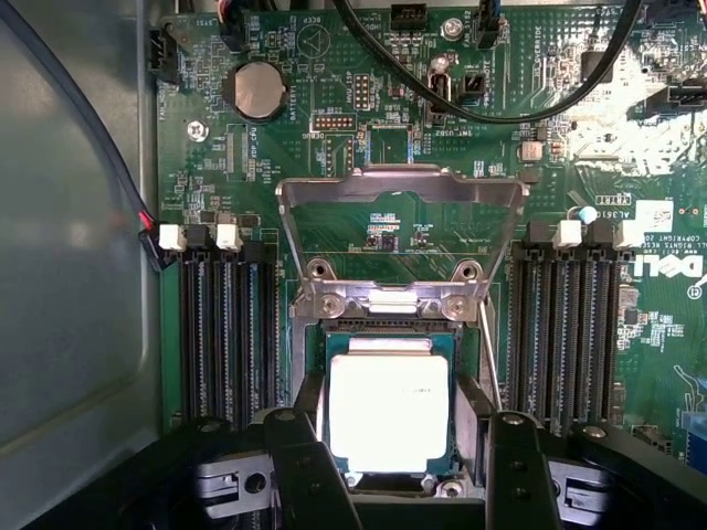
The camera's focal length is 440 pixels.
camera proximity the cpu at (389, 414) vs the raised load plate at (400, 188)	The raised load plate
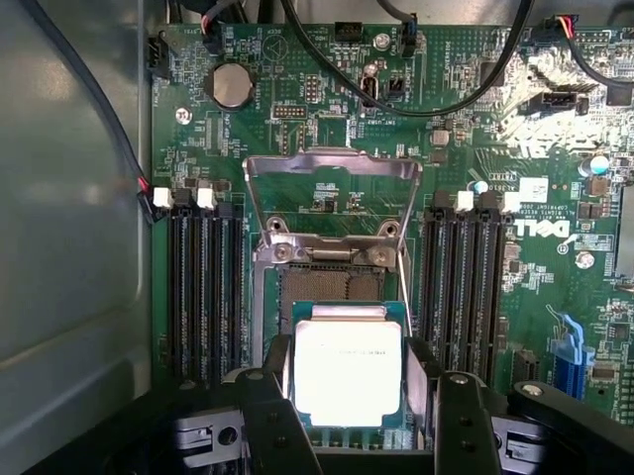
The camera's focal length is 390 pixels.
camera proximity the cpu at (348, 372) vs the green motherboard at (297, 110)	The cpu
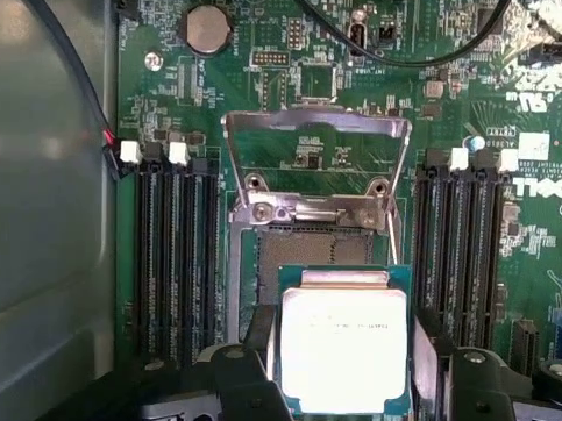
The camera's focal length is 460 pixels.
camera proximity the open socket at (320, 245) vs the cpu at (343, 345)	The cpu
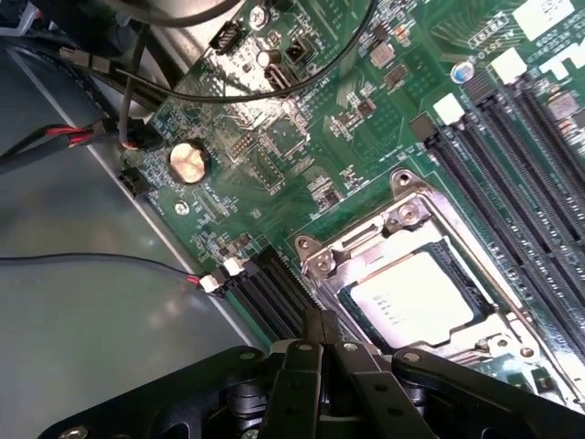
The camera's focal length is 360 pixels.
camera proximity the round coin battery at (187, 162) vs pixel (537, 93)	Pixel (537, 93)
